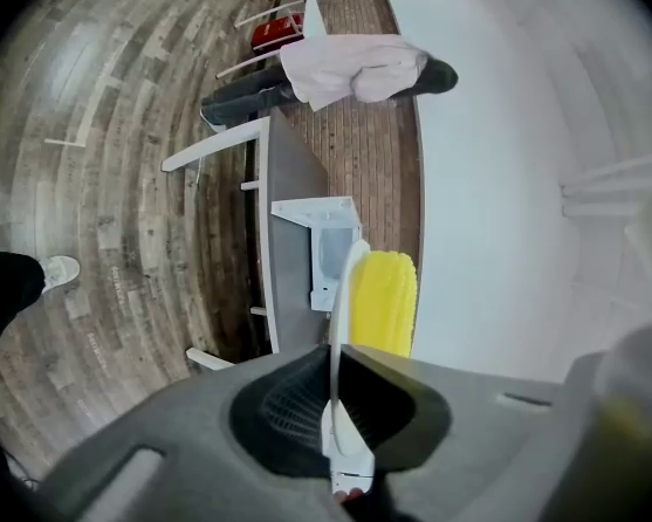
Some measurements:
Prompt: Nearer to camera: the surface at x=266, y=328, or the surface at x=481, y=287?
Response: The surface at x=481, y=287.

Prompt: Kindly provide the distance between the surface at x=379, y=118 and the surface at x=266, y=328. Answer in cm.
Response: Somewhere around 204.0 cm.

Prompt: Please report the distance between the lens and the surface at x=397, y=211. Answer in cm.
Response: I'd say 117.7 cm.

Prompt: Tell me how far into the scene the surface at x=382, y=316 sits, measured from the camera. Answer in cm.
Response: Approximately 12.5 cm.

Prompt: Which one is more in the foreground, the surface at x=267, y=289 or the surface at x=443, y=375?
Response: Closer: the surface at x=443, y=375

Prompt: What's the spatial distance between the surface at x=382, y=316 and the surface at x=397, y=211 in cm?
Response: Straight line: 121.7 cm.

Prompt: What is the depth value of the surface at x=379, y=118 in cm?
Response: Roughly 109.1 cm from the viewpoint.

